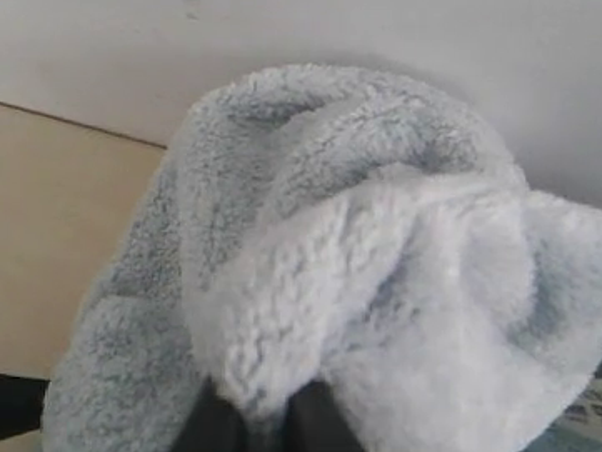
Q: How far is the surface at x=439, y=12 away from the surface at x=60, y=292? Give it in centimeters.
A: Close to 22.2 centimeters.
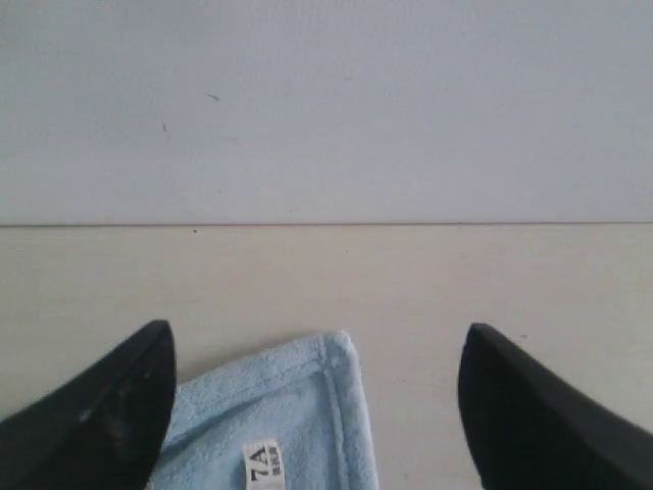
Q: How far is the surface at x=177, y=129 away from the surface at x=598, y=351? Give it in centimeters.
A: Close to 28.9 centimeters.
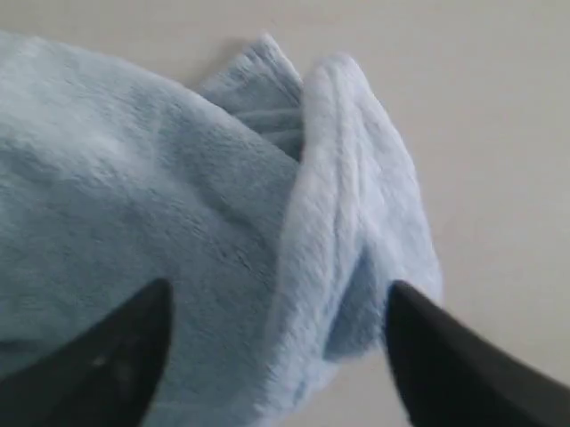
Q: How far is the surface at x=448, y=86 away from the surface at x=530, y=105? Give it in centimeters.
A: Close to 5.8 centimeters.
